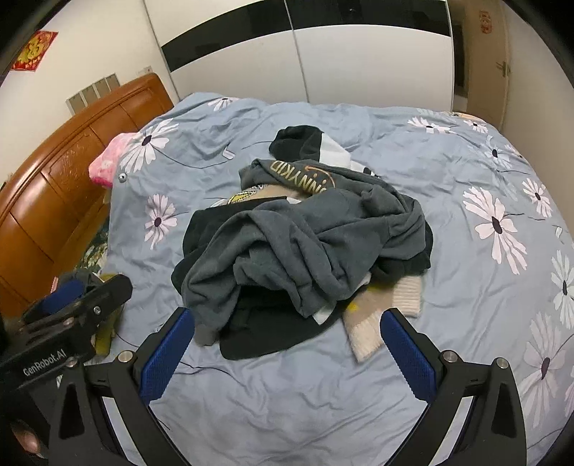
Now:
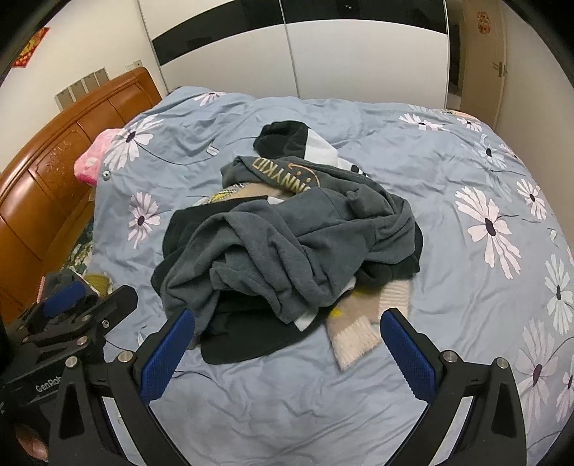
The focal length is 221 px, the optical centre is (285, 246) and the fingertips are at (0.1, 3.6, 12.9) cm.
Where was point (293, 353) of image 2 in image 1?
[311, 347]
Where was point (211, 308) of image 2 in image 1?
[231, 304]
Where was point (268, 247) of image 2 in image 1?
[290, 243]
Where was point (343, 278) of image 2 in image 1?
[360, 272]
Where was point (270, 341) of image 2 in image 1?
[289, 336]
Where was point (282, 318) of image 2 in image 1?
[301, 312]
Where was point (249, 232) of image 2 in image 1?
[272, 229]
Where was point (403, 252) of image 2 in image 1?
[414, 248]
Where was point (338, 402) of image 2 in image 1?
[355, 394]
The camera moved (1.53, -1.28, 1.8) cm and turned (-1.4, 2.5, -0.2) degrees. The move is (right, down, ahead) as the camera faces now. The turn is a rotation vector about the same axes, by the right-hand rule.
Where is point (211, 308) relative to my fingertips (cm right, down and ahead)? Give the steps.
In image 1: (231, 304)
Lens distortion: too large to triangulate
Depth ≈ 34.1 cm
Right of the camera ≈ -12.3 cm
Down from the camera ≈ 10.2 cm
From the fingertips = (right, down, depth) − fingertips = (-12.3, 10.2, 34.1) − (0.1, 3.6, 12.9) = (-12.4, 6.6, 21.2) cm
Would the fingertips close on that exact spot? no
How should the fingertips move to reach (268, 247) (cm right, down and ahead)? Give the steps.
In image 1: (290, 243)
Lens distortion: too large to triangulate
Depth ≈ 28.3 cm
Right of the camera = (x − centre x) × depth / focal length = (268 − 285) × 28.3 / 221 = -2.2 cm
Down from the camera = (y − centre y) × depth / focal length = (247 − 246) × 28.3 / 221 = 0.1 cm
From the fingertips = (right, down, depth) − fingertips = (-2.2, 0.1, 28.3) − (0.1, 3.6, 12.9) = (-2.3, -3.5, 15.4) cm
Would the fingertips close on that exact spot? no
